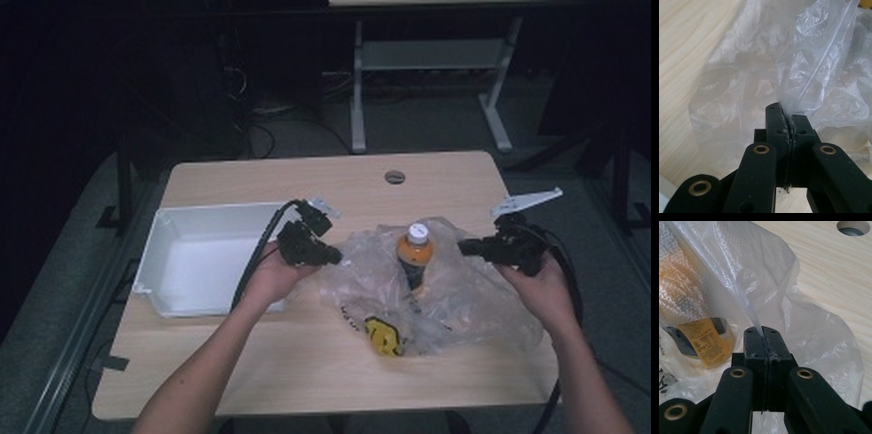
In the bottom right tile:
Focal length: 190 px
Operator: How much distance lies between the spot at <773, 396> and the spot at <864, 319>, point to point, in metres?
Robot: 0.200 metres
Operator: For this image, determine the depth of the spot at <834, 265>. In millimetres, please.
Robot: 286 millimetres
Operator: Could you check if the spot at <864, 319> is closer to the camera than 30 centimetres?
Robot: yep
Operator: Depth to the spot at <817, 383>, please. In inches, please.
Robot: 2.7 inches
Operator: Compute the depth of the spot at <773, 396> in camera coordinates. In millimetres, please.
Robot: 81 millimetres
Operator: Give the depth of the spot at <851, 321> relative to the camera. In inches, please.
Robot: 9.5 inches
